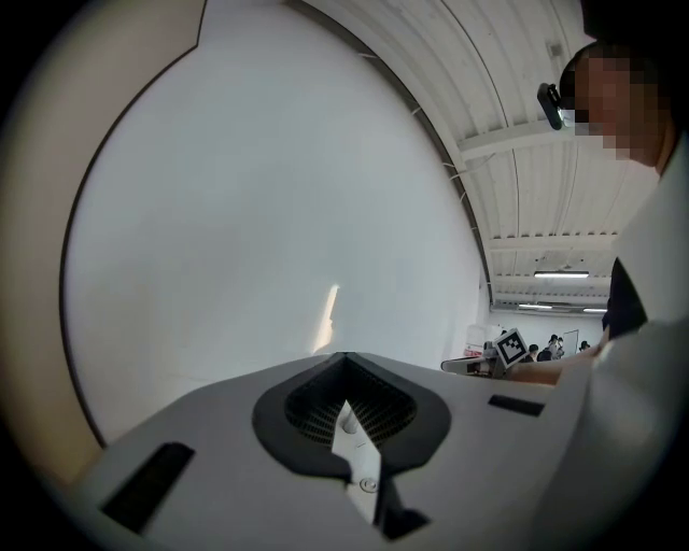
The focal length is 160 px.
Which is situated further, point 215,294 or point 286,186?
point 286,186

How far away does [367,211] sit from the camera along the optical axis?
1.917ft

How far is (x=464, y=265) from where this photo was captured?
1.652 metres

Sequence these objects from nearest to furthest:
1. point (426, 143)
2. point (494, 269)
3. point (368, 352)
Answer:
point (368, 352)
point (426, 143)
point (494, 269)

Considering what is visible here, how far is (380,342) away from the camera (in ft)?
2.092

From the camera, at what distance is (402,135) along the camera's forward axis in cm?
80.3

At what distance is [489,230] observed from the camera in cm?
217.7

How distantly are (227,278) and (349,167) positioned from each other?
530 millimetres

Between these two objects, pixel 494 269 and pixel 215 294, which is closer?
pixel 215 294

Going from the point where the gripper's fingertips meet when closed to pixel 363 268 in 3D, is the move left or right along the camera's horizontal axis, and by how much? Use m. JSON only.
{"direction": "right", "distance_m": 0.056}

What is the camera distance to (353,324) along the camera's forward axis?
54.2cm

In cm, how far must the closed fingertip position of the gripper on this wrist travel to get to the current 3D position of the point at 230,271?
33.5

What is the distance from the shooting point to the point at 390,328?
0.678 meters

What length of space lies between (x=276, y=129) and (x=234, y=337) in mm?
565

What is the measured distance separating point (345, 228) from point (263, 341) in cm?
40.5

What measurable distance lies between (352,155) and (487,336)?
141.5 centimetres

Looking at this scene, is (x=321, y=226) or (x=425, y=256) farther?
(x=425, y=256)

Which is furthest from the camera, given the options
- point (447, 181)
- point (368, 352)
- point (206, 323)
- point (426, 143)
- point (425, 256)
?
point (447, 181)

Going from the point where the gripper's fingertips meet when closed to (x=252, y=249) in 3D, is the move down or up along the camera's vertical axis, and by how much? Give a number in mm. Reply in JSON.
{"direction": "up", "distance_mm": 114}

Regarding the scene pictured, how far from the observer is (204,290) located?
277mm

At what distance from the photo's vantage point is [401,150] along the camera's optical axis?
2.542 feet

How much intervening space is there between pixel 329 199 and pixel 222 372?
55.2cm

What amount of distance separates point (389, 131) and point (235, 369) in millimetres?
1206

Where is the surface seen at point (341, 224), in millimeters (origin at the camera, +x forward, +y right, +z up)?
(510, -11, 164)

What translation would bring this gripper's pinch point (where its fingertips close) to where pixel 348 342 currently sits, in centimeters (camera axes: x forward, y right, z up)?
(41.6, 0.3, -17.7)

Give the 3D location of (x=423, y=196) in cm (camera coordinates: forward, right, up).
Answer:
(92.1, 50.1, 50.4)

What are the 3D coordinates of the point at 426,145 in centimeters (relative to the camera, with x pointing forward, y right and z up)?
(107.6, 69.3, 110.0)
